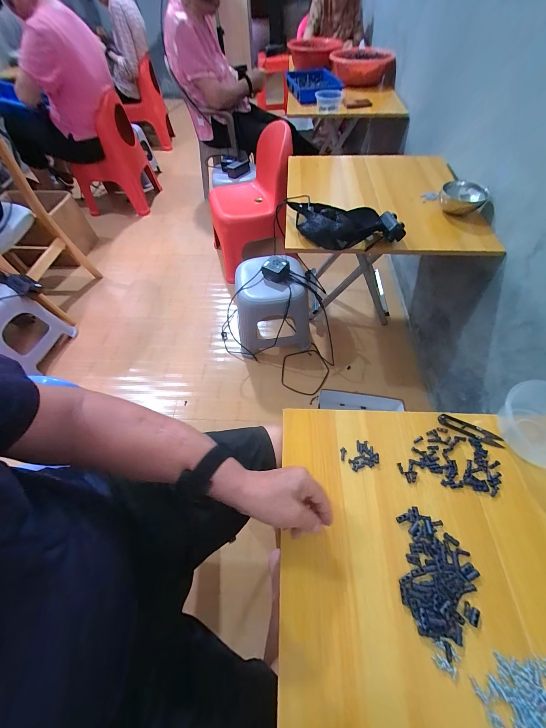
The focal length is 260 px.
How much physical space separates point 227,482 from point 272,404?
0.772 metres

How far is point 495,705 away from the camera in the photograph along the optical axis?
0.901ft

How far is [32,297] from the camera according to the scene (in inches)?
44.97

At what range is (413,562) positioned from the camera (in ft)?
1.123

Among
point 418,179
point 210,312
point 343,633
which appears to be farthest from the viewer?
point 210,312

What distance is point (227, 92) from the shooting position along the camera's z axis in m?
1.383

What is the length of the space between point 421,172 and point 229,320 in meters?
0.991

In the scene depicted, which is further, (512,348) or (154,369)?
(154,369)

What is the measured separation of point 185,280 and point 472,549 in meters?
1.564

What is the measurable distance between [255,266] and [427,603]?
39.50 inches

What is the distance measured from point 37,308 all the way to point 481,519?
1.589 metres

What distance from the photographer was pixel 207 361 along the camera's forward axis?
116.3 cm

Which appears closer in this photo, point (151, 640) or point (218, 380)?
point (151, 640)

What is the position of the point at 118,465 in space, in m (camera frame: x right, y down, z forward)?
(-0.170, 0.113, 0.283)

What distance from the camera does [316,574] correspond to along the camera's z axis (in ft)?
1.126

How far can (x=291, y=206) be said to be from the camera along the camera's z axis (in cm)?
80.0

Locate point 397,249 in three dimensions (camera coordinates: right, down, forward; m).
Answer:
(0.348, -0.322, 0.718)

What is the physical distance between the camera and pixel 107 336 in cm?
131.3

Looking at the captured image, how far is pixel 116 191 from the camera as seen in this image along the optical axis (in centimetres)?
208.3

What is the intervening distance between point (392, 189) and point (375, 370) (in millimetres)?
770

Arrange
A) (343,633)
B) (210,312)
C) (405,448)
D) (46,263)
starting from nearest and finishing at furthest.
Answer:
(343,633) < (405,448) < (210,312) < (46,263)

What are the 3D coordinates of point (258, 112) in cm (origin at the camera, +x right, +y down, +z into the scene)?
(-9.8, -171.6, 175.2)
